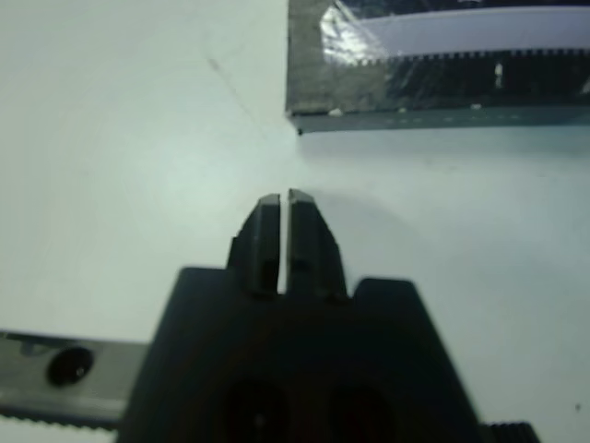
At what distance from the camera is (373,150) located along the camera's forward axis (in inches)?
4.59

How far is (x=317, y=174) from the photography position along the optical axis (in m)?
0.123

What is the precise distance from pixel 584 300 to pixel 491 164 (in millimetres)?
66

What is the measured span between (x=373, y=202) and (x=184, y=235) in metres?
0.096

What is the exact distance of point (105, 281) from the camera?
161 mm

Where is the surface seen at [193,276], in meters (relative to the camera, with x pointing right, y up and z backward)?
(-0.018, -0.011, -0.056)

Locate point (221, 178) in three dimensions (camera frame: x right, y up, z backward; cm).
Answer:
(-2.8, 2.2, -13.5)

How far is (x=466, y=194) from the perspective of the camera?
11.0cm

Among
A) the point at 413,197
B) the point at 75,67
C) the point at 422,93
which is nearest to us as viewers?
the point at 422,93

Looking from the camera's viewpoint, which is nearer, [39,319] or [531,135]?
[531,135]

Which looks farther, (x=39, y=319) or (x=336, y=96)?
(x=39, y=319)

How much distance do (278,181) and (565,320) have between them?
5.17 inches

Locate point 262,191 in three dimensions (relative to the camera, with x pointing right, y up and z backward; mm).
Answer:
(-8, 15, -130)

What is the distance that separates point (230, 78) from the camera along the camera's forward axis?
5.05 inches

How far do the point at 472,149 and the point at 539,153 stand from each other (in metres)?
0.024

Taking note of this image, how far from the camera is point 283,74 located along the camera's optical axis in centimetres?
12.2

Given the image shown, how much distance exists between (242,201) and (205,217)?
23mm

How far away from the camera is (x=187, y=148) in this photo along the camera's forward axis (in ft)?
0.452

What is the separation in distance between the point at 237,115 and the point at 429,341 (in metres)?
0.118

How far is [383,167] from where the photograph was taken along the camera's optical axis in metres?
0.116

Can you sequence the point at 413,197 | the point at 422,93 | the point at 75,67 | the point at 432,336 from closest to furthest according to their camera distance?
the point at 432,336 → the point at 422,93 → the point at 413,197 → the point at 75,67

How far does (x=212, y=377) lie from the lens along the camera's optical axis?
40 mm

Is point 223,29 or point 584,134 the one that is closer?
point 584,134
